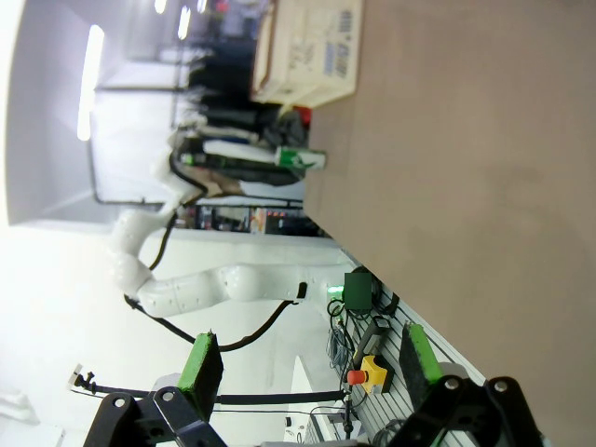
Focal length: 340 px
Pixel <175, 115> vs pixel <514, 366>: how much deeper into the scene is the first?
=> 171.3 cm
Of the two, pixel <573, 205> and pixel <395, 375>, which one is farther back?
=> Pixel <395, 375>
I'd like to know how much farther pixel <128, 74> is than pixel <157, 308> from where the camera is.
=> 106.9 cm
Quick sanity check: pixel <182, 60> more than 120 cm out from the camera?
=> Yes
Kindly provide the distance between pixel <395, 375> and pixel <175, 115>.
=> 192.5 cm
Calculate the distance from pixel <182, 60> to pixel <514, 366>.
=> 227.1 cm
